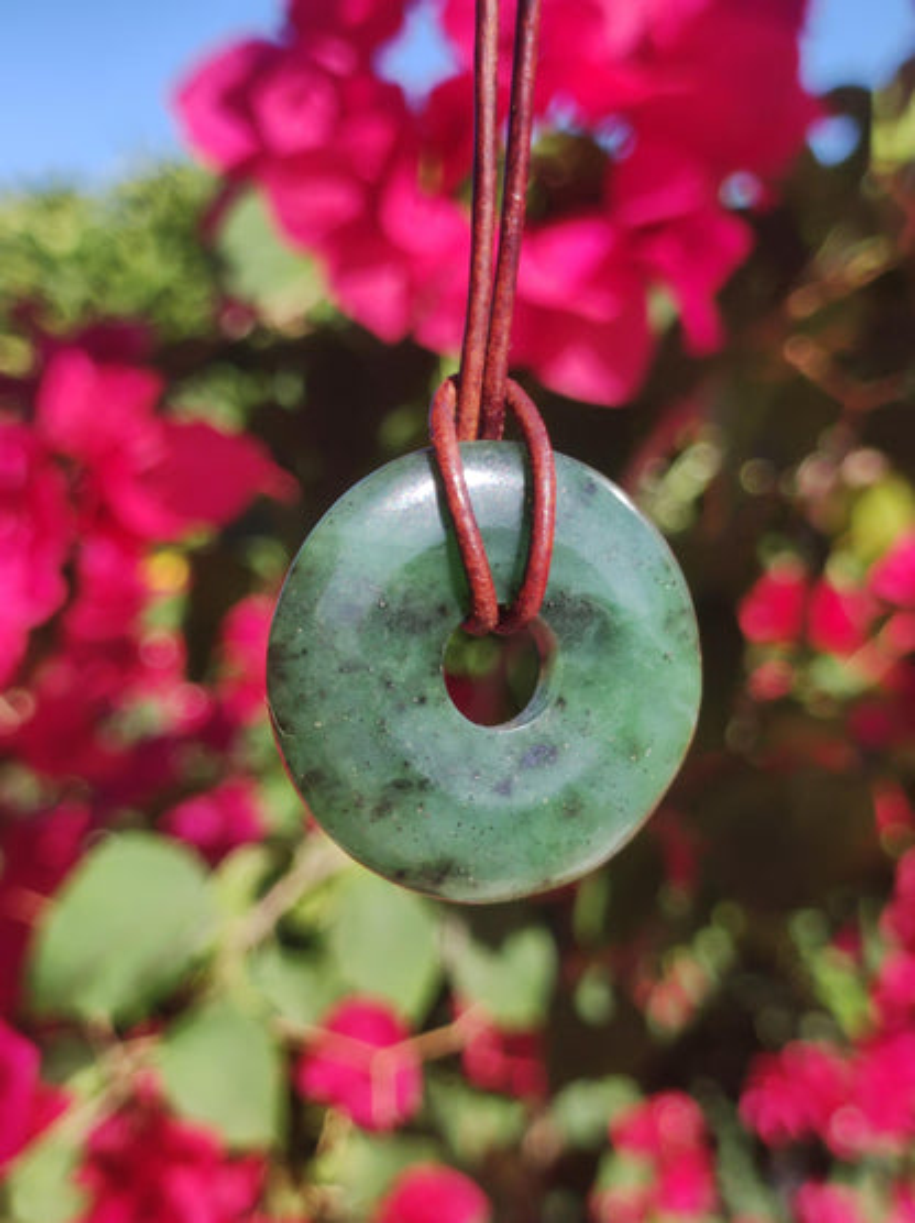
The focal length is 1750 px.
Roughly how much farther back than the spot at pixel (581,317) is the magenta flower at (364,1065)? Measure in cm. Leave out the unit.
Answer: 10.9
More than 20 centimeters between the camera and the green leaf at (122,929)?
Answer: yes
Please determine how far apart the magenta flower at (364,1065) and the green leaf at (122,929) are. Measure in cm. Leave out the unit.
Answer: 9.5
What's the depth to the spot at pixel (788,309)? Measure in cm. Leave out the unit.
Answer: 43.1
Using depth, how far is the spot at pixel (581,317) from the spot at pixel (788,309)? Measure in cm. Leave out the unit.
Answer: 8.8
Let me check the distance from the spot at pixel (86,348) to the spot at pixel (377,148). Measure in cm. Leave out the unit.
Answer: 9.4
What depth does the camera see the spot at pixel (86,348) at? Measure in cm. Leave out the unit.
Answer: 41.9
